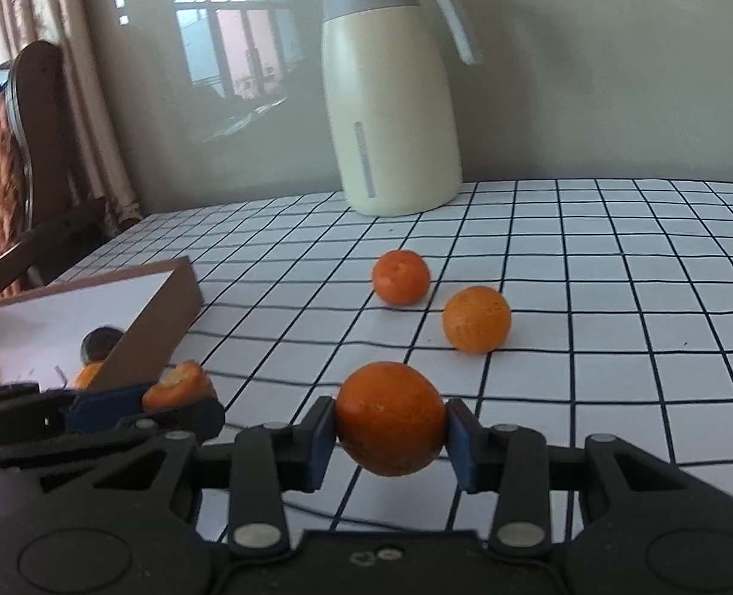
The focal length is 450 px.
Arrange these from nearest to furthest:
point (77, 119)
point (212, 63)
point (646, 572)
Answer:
point (646, 572) → point (212, 63) → point (77, 119)

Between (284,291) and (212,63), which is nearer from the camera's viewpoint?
(284,291)

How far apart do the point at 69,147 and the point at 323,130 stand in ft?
1.641

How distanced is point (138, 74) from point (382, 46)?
50.2 cm

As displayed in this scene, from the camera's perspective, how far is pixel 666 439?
0.162m

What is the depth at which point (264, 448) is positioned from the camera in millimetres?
86

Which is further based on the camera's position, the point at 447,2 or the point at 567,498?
the point at 447,2

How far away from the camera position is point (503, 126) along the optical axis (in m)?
0.496

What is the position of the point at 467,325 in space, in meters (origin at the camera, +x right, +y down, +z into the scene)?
(0.053, 0.015, 0.233)

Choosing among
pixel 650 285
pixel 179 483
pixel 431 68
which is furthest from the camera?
pixel 431 68

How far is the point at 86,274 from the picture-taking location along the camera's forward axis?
537mm

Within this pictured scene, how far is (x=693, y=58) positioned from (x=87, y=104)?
36.53 inches

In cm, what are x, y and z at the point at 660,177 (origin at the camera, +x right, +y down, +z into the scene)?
(35.7, -14.9, 44.9)

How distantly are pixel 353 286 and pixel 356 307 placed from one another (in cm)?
3.3

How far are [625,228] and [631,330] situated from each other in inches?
5.98

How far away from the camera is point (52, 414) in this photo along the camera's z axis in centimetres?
16.2

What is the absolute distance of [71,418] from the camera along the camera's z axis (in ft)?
0.502

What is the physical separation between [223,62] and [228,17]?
71mm

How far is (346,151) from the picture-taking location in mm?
448

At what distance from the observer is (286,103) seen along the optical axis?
22.82 inches

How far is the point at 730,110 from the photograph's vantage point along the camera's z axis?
369 mm

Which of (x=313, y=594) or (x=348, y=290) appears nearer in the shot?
(x=313, y=594)

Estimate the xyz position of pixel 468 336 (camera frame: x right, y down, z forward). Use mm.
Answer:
(54, 21, 235)
